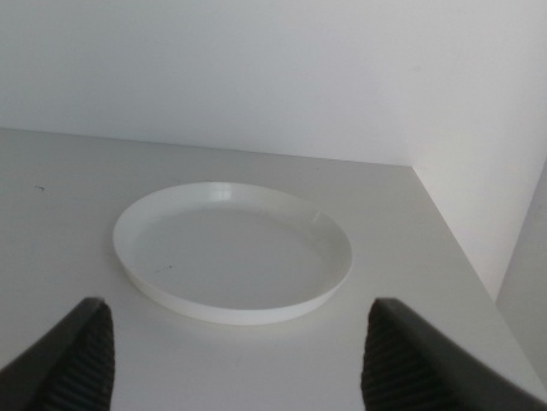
Along the approach vector, what's the offset from the TCP to the white bowl at (233, 251)? (in centimeters) A rough figure will do. Leave out the unit. 31
